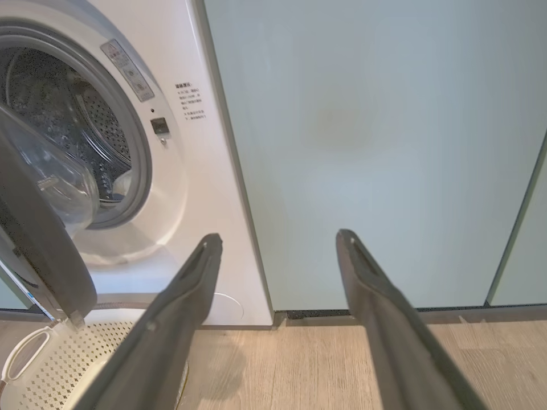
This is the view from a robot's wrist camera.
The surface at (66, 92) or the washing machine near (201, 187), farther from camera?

Farther: the surface at (66, 92)

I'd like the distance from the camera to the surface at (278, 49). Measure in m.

Approximately 0.326 meters.

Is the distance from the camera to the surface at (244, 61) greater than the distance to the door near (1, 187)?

yes

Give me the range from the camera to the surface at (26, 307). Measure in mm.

716 millimeters.

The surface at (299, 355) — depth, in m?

Looks like 0.585 meters.

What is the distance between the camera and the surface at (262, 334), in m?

I'd say 0.640 meters.

